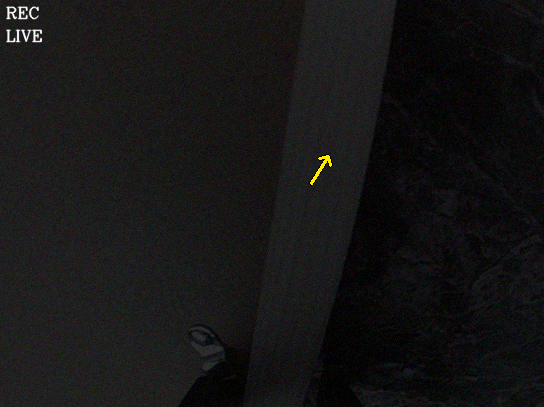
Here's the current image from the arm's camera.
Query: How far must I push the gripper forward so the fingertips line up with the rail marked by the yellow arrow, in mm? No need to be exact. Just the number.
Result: 6
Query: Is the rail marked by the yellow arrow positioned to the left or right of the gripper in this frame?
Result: right
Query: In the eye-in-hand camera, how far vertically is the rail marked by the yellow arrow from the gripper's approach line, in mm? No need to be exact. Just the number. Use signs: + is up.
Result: +64
